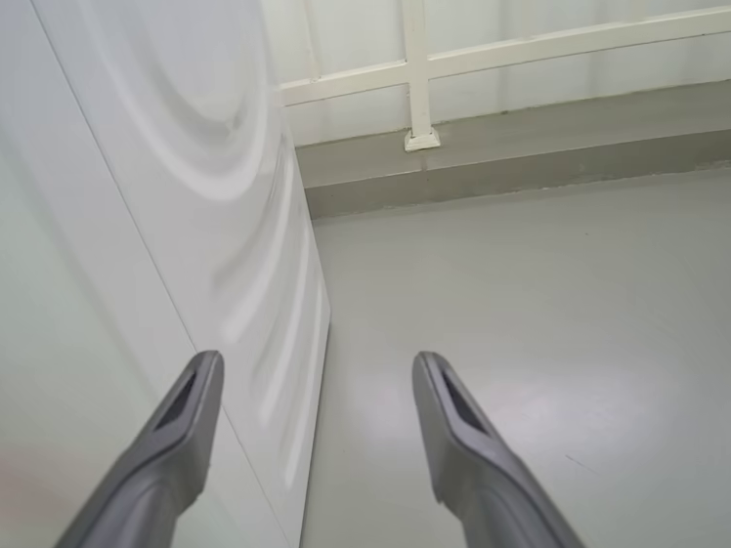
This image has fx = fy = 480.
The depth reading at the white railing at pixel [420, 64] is 931 mm.
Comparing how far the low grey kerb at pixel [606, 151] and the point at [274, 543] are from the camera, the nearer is the point at [274, 543].
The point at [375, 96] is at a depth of 1040 mm.
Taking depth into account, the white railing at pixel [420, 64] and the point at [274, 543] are 846 mm apart.
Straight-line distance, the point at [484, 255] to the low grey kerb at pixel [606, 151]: 320 mm.
